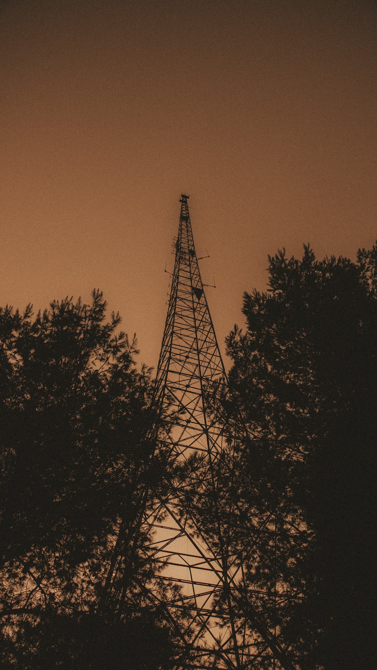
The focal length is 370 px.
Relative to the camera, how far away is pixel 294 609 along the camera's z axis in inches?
227

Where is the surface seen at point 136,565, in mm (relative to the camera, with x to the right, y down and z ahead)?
(-936, 4161, 6715)

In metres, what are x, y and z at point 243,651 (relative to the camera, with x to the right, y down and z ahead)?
(1.01, 5.80, 6.81)

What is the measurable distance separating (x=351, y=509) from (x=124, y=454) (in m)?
3.83

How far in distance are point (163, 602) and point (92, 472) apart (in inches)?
116

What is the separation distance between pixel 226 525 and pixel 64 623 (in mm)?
3035

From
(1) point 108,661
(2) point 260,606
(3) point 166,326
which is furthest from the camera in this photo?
(3) point 166,326

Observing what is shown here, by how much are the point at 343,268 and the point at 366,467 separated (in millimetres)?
4365

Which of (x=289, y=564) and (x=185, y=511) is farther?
(x=185, y=511)

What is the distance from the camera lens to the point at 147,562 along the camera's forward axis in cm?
691

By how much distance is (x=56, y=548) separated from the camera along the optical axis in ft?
19.1

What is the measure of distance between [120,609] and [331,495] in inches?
151

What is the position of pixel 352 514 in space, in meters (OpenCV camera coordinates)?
(2.47, 2.69, 5.59)

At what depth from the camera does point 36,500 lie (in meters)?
5.85

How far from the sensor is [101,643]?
212 inches

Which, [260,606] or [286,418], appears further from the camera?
[286,418]

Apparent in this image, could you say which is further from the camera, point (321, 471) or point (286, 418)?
point (286, 418)

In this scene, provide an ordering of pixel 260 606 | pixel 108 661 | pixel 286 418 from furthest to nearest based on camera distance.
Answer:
pixel 286 418, pixel 260 606, pixel 108 661

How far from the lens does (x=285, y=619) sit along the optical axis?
19.2 ft

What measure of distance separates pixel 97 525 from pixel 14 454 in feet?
5.80

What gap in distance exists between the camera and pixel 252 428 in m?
7.79

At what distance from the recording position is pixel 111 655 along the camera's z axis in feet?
17.3

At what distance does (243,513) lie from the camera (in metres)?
6.91
